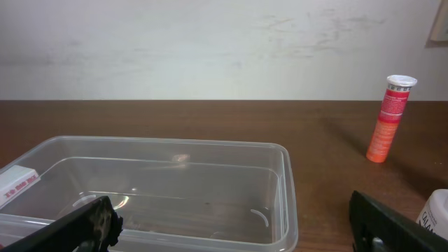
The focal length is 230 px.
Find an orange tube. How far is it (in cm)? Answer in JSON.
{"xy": [402, 82], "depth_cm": 30.1}
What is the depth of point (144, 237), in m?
0.176
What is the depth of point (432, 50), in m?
0.493
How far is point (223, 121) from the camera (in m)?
0.529
